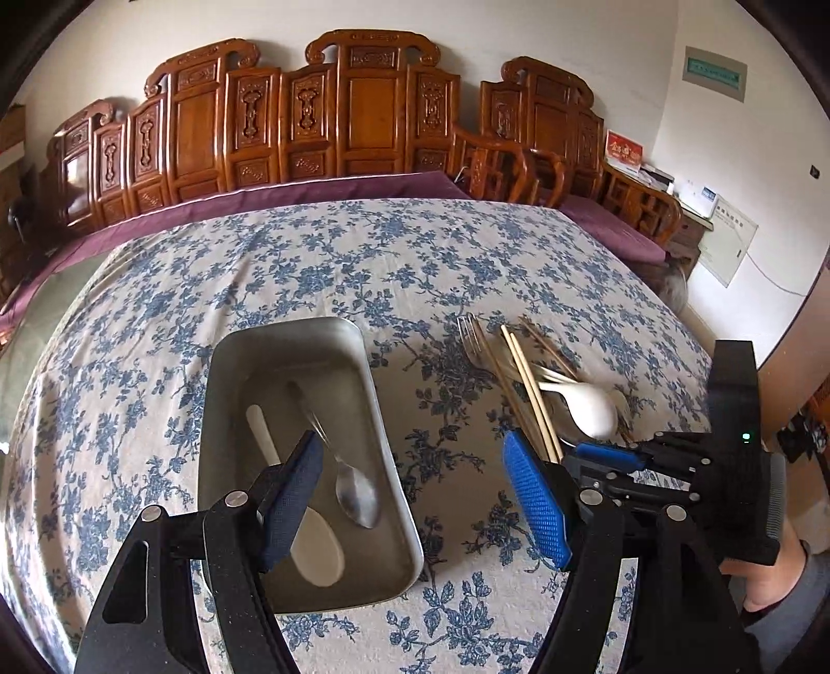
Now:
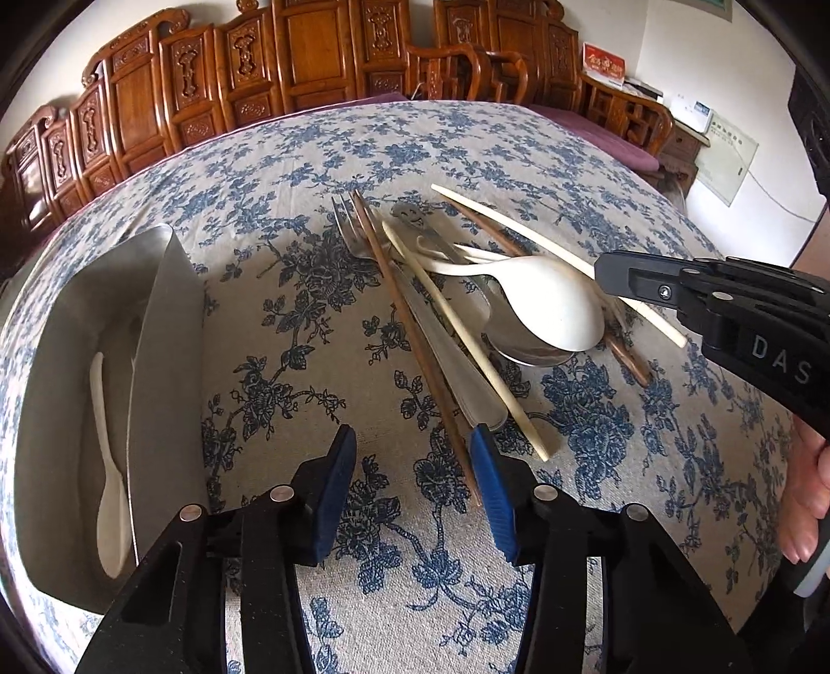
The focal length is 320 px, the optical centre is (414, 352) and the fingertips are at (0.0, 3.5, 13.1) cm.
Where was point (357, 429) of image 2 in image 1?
[493, 476]
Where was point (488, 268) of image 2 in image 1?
[560, 387]
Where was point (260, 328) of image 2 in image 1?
[418, 410]
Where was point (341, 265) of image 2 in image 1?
[463, 370]
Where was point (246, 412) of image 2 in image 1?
[421, 466]
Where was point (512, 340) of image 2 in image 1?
[568, 434]
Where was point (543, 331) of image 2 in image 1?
[587, 430]
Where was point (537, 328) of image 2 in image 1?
[584, 429]
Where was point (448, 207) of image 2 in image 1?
[523, 329]
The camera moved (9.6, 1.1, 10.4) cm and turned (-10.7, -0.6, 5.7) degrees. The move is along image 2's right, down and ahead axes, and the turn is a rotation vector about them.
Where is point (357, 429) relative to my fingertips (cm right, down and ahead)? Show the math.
Same point in image 1: (493, 476)
Lens distortion: too large to triangulate
Depth ≈ 13.6 cm
Right of the camera = (x − centre x) × depth ÷ focal length = (357 − 414) × 13.6 ÷ 320 = -2.4 cm
Down from the camera = (y − centre y) × depth ÷ focal length = (429 − 352) × 13.6 ÷ 320 = 3.3 cm
Offset = (right, down, depth) − fingertips = (-2.4, 3.3, 13.6) − (0.0, 3.5, 13.1) = (-2.4, -0.2, 0.5) cm
If I closed now, would that point be between the fingertips? maybe
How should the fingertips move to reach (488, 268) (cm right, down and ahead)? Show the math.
Same point in image 1: (560, 387)
Lens distortion: too large to triangulate
Depth ≈ 16.0 cm
Right of the camera ≈ 3.9 cm
Down from the camera ≈ -4.4 cm
Offset = (right, down, depth) − fingertips = (3.9, -4.4, 16.0) − (0.0, 3.5, 13.1) = (3.9, -7.9, 2.9) cm
If I closed now, would that point be between the fingertips? no
